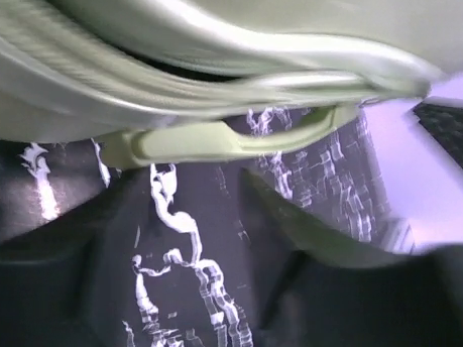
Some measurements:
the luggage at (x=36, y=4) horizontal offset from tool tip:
1 in left
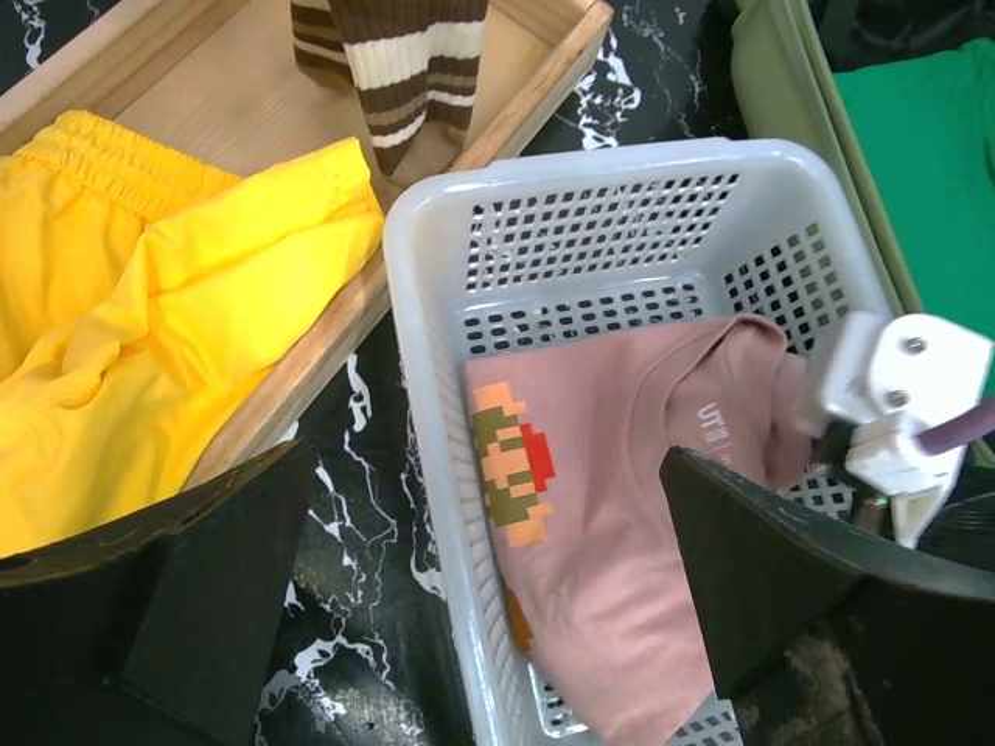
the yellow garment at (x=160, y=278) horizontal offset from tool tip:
7 in left
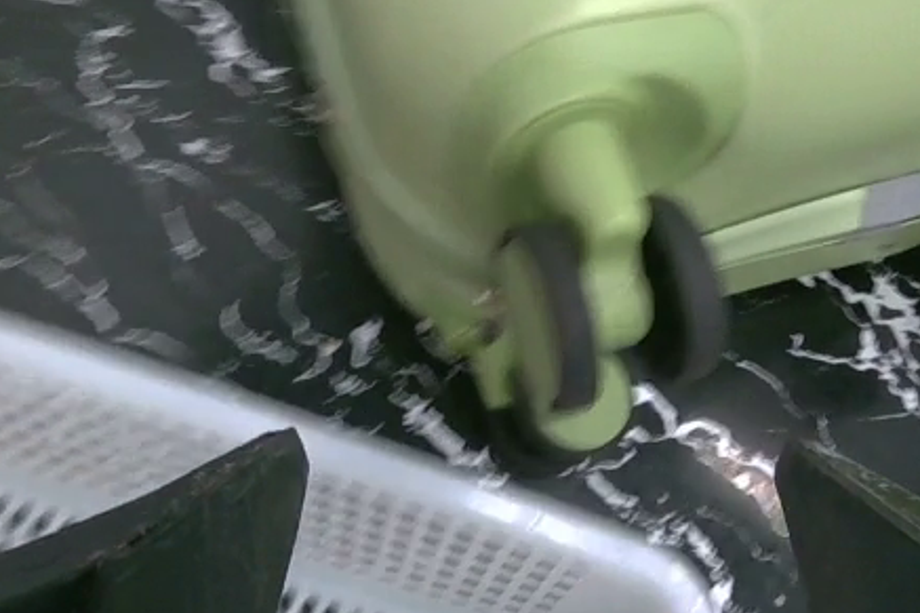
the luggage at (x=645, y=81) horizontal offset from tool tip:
1 in right
